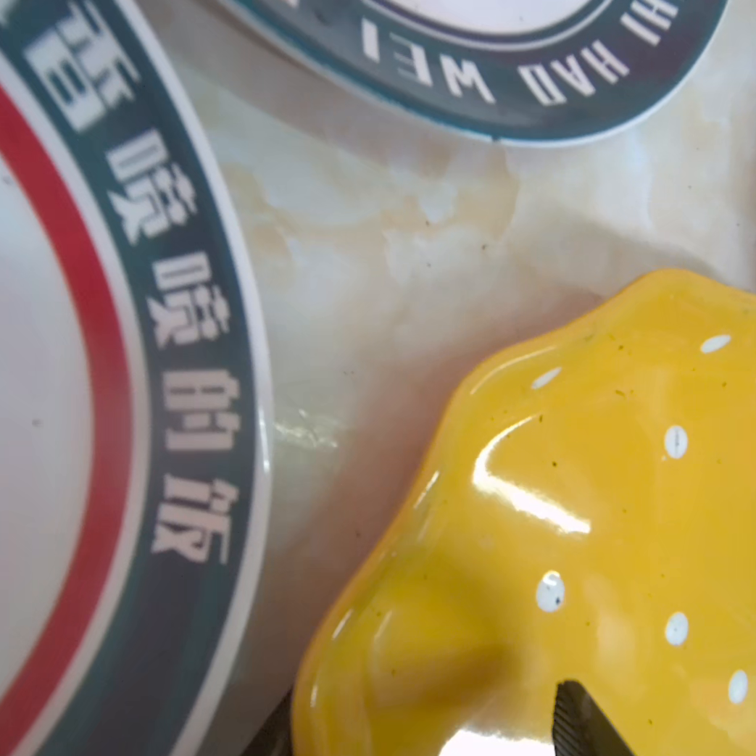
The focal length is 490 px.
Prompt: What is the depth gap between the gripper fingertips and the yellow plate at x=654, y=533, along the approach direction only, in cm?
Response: 3.7 centimeters

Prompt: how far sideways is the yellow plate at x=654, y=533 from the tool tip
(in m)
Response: 0.055 meters to the right

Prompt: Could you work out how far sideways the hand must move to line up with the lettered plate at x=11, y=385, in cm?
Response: 6.4 centimeters to the left

